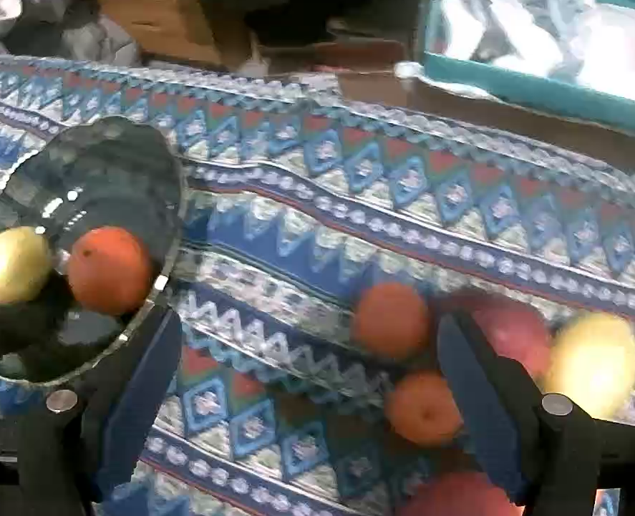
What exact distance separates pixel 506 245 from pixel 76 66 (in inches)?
19.47

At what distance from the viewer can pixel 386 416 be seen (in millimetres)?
276

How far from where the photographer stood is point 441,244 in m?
0.316

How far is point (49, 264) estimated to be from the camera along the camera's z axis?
33.9cm

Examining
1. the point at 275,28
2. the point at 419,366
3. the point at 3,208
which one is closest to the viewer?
the point at 419,366

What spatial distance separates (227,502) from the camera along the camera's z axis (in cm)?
25.1

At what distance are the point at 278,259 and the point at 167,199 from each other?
10.6 centimetres

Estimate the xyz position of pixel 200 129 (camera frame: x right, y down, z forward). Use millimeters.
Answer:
(-108, -116, 384)

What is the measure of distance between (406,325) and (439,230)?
3.63 inches

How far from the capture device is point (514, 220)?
308 mm

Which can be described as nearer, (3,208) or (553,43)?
(3,208)

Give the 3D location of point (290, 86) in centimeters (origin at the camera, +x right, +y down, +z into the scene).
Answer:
(-2.4, -15.3, 37.4)

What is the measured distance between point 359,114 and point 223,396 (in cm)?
23.9

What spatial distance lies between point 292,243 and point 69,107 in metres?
0.328

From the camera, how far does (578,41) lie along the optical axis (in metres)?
0.392

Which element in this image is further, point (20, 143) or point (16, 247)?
point (20, 143)

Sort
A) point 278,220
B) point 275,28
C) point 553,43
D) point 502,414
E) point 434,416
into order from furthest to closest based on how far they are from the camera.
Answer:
point 275,28 → point 553,43 → point 278,220 → point 434,416 → point 502,414

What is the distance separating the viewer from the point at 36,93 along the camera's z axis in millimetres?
437

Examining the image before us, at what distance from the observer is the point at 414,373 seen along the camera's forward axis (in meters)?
0.257

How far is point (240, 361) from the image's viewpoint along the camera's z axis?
0.933ft

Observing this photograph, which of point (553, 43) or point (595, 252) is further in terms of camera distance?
point (553, 43)

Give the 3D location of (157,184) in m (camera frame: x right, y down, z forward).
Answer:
(-0.130, -0.058, 0.341)

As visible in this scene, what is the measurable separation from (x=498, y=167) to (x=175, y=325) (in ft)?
0.941
